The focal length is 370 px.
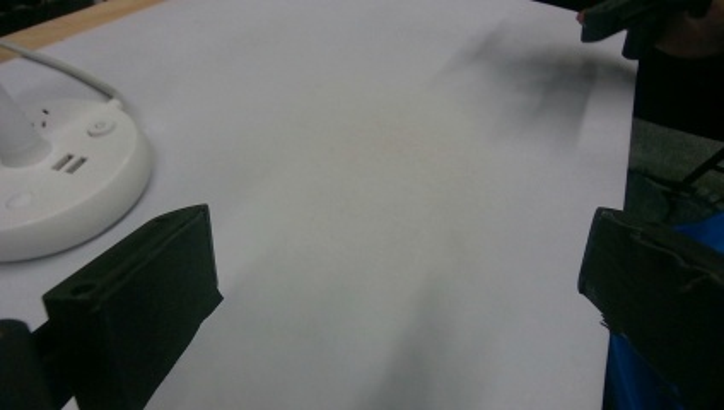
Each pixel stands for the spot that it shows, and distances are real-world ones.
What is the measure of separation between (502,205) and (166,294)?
223 mm

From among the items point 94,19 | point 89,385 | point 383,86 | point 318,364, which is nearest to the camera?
point 89,385

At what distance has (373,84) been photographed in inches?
13.30

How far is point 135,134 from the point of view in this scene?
0.760ft

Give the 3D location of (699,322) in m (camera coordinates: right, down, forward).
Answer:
(0.056, 0.019, 0.061)

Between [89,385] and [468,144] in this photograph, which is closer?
[89,385]

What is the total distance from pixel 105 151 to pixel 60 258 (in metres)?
0.065

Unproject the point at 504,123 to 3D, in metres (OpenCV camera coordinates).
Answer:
(0.119, -0.068, 0.310)

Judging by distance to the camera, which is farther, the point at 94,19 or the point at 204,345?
the point at 94,19

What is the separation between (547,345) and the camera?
0.189m

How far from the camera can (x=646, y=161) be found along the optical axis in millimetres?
1192

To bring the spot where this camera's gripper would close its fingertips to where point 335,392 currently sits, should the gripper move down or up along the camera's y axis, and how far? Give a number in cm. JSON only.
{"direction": "down", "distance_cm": 7.8}

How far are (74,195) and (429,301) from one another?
199 mm

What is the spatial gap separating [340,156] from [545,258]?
0.152 meters

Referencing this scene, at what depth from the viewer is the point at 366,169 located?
26.4 centimetres

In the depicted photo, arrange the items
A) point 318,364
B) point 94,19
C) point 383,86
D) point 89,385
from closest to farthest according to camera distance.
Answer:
point 89,385 < point 318,364 < point 383,86 < point 94,19

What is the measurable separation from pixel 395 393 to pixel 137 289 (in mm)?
139

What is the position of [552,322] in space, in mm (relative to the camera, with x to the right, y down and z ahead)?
(102, 62, 198)

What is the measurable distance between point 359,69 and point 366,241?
199 mm

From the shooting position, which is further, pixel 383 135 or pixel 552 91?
pixel 552 91

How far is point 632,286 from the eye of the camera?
0.073 meters

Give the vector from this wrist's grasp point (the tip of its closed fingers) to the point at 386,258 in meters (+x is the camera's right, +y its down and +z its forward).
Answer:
(0.005, 0.024, 0.103)

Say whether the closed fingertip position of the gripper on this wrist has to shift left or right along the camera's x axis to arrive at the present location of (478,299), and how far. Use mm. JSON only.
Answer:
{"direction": "right", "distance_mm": 55}

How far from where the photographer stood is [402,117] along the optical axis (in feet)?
1.008

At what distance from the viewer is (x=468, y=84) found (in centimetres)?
34.7

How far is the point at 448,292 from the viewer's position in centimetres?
20.5

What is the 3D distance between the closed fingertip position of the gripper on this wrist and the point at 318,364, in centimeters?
9.7
